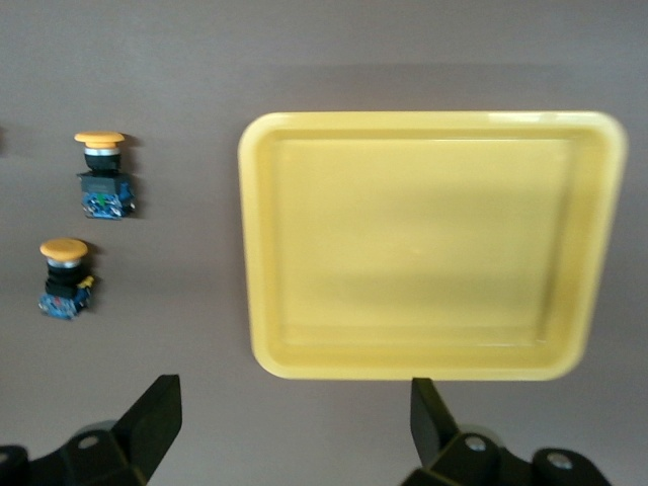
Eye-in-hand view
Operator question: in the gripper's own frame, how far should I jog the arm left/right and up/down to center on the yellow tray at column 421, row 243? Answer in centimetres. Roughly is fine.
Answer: Move 11 centimetres right and 3 centimetres up.
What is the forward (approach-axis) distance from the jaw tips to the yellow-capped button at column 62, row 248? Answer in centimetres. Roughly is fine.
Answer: 22 centimetres ahead.
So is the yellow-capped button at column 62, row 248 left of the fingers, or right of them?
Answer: Hmm, left.
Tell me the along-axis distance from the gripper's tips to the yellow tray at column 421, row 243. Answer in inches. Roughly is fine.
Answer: 9 inches from the fingertips.
